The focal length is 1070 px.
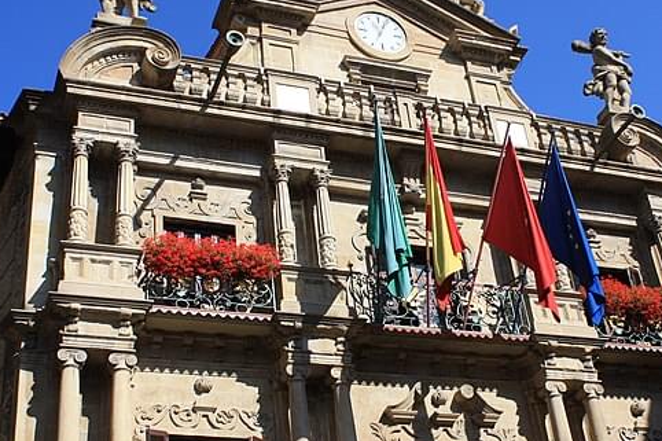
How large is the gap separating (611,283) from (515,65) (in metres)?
6.28

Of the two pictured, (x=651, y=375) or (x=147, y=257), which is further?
(x=651, y=375)

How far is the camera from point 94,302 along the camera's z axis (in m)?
16.1

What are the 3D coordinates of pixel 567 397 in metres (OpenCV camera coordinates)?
(4.26, 3.18, 19.05)

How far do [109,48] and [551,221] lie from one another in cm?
860

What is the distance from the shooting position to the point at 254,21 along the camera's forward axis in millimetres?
22165

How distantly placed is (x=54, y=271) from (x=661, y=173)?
42.6ft

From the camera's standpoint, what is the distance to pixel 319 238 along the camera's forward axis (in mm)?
18943

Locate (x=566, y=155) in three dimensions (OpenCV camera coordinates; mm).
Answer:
(4952, -1358, 22333)

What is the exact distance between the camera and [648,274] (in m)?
21.9

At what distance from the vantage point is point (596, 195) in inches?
887

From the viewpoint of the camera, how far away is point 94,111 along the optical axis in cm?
1858

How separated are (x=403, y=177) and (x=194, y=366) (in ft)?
19.6

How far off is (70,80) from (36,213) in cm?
243

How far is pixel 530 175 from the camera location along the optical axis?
21.9 meters

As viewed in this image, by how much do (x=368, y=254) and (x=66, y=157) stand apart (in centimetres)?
560

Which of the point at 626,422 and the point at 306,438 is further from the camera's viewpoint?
the point at 626,422

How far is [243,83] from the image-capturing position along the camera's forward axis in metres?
20.5

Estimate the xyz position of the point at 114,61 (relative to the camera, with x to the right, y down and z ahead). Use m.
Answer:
(-3.93, -2.90, 19.67)

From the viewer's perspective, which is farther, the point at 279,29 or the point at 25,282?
the point at 279,29

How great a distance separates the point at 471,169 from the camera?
21.5 metres
